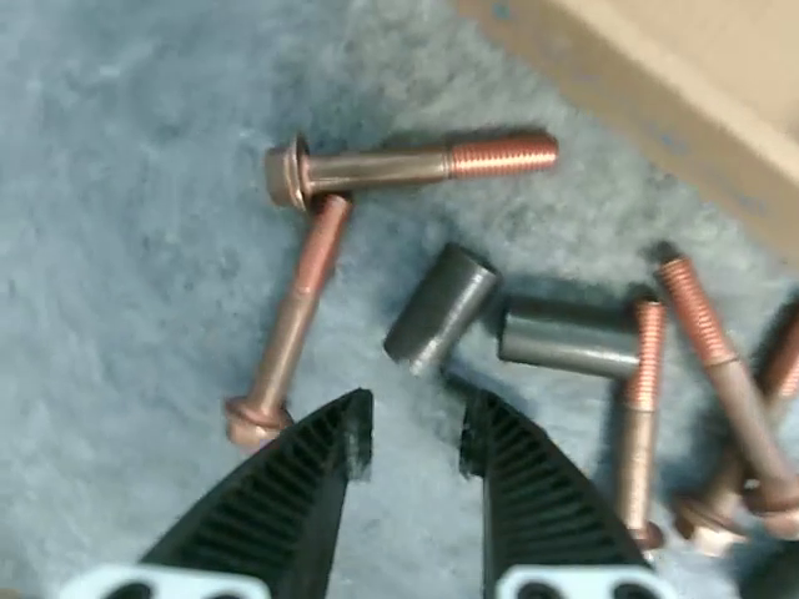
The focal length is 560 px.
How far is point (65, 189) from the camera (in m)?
0.162
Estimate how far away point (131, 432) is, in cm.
17.5
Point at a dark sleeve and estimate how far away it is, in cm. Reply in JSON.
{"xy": [440, 327], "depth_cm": 14.4}
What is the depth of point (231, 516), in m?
0.088
